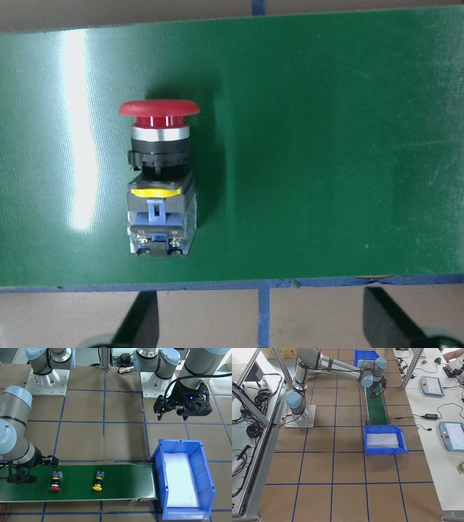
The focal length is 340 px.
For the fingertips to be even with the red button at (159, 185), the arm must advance 6 millimeters.
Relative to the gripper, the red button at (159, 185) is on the left.
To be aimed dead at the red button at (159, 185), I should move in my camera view up.
